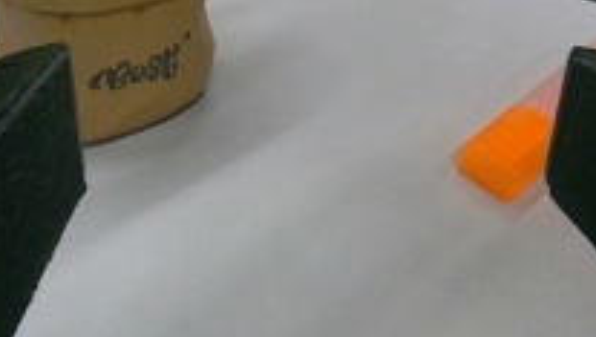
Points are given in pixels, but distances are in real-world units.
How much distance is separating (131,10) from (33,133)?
0.394 feet

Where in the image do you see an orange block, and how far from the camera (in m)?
(508,151), 0.236 m

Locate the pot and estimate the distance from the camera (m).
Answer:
(99, 27), 0.193 m

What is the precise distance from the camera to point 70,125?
0.097 m

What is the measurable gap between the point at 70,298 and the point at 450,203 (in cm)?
13.5

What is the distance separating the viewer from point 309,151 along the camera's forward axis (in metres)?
0.243

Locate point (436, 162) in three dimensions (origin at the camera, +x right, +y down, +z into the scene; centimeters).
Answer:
(5.4, -0.3, 24.7)

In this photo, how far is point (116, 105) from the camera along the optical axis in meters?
0.217

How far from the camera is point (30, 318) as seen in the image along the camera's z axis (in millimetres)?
185

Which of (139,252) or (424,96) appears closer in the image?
(139,252)

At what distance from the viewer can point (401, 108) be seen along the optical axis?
0.874 feet

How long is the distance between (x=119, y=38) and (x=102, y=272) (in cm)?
7.5

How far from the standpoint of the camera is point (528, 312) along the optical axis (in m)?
0.206

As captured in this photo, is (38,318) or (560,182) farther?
(38,318)

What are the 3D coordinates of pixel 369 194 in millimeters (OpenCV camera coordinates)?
(26, 9, 232)

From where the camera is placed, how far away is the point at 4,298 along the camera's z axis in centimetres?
7.8

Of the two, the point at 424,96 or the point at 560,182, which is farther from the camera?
the point at 424,96

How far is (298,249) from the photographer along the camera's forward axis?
0.697 feet
